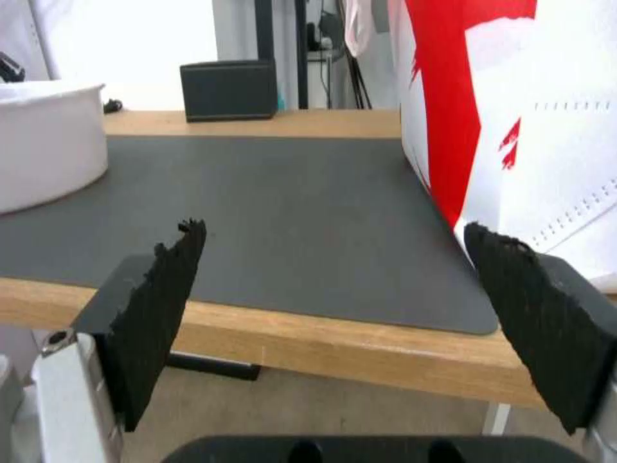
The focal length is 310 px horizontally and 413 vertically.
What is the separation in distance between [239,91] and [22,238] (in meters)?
0.478

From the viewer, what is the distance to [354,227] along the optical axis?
0.296 m

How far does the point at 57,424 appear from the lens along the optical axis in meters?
0.057

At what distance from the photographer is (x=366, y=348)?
7.28 inches

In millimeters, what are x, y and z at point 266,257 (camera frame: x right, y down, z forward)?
(-37, 14, 261)

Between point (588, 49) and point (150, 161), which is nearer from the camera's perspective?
point (588, 49)

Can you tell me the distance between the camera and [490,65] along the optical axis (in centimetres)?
18.6

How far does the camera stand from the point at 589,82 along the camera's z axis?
0.573ft

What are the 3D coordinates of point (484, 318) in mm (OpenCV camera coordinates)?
(108, 40, 197)

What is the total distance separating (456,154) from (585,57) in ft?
0.245

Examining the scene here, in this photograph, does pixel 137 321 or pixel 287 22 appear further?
pixel 287 22

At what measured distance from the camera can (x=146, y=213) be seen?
13.36 inches

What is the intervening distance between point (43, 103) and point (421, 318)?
409 mm

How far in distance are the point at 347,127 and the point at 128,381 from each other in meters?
0.584

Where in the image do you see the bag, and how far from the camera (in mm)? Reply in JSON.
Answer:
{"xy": [547, 129], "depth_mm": 185}

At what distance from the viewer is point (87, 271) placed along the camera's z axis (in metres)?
0.260

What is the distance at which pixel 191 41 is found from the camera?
0.830 metres

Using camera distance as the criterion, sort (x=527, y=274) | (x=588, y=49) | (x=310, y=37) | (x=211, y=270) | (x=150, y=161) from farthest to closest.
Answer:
1. (x=310, y=37)
2. (x=150, y=161)
3. (x=211, y=270)
4. (x=588, y=49)
5. (x=527, y=274)
